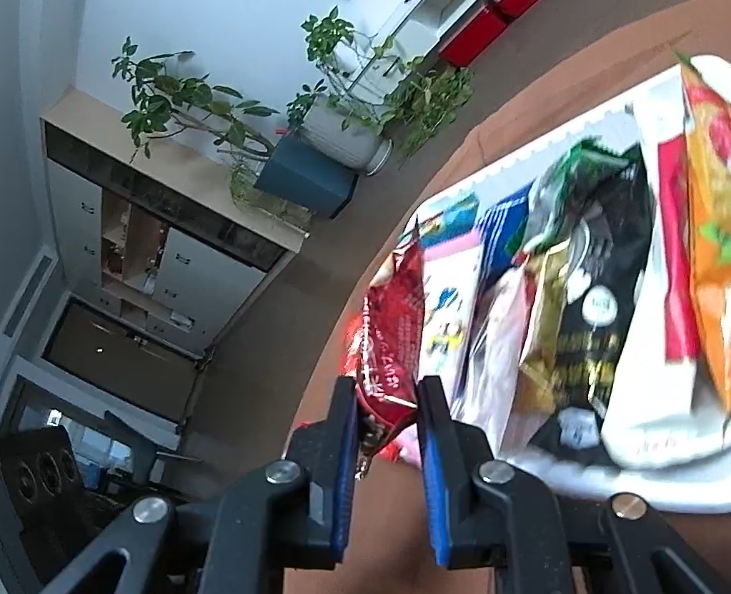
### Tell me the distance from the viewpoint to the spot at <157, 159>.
2.88 m

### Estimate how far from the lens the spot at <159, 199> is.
3.17 m

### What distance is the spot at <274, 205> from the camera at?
3.13 m

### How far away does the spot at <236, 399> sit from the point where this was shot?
3.14 m

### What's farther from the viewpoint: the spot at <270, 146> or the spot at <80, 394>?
The spot at <80, 394>

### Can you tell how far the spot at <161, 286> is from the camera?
4.28 m

